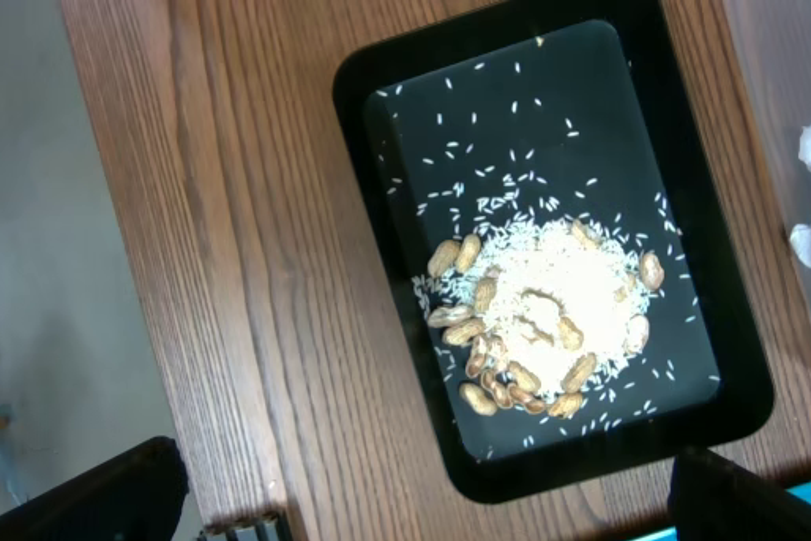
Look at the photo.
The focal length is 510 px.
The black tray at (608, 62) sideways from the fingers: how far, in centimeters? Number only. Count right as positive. 11.1
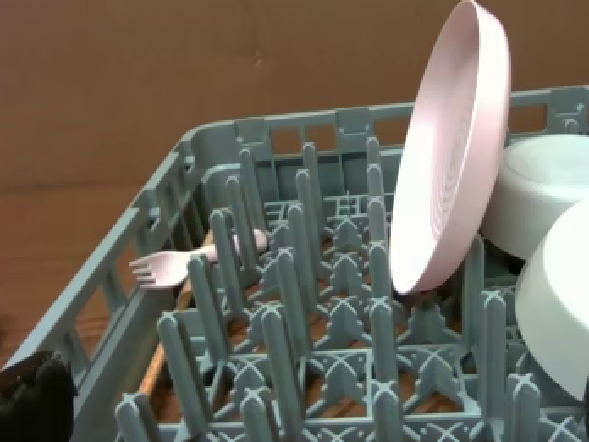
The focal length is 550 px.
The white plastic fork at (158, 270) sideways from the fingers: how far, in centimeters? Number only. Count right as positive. -11.4
